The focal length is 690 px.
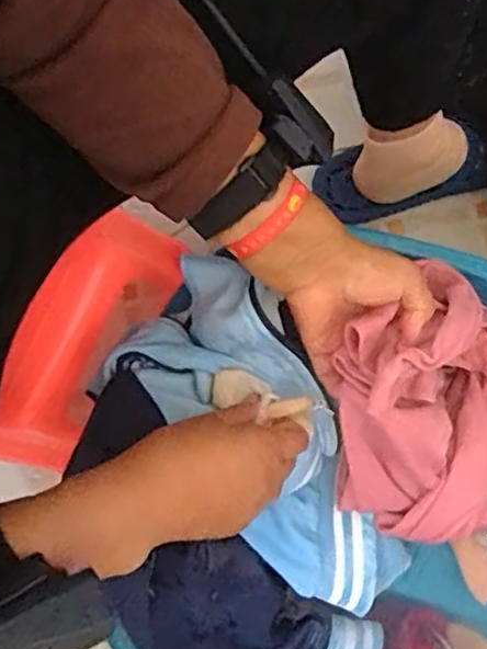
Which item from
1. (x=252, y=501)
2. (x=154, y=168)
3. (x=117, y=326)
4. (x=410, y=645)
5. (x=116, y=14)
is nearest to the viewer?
(x=116, y=14)

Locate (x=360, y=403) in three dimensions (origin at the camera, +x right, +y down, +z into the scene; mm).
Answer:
(84, 57, 488)

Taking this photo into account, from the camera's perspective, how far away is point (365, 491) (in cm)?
54.0

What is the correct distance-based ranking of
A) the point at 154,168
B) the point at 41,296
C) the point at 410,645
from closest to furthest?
the point at 154,168 < the point at 41,296 < the point at 410,645

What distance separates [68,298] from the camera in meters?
0.543

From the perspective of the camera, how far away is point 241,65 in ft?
1.333

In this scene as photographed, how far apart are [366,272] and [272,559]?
0.244m

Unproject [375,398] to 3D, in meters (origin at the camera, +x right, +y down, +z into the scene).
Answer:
(0.088, 0.049, 0.454)

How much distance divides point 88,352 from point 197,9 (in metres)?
0.308

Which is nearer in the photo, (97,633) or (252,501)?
(97,633)

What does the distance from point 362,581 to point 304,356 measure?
0.656 ft

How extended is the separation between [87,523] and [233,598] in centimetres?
18.9

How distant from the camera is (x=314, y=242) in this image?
1.435 feet

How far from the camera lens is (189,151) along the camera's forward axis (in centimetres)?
38.0

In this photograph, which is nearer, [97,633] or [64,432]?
[97,633]

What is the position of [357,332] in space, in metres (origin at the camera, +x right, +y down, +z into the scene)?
(0.079, 0.006, 0.470)

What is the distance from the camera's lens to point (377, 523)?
0.565 metres

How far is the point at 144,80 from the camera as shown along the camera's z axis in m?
0.362

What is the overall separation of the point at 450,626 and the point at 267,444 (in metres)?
0.318

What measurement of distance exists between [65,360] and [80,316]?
37 mm

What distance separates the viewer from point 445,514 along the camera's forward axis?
22.01 inches

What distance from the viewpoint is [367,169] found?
0.678m

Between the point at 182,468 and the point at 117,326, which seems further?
the point at 117,326
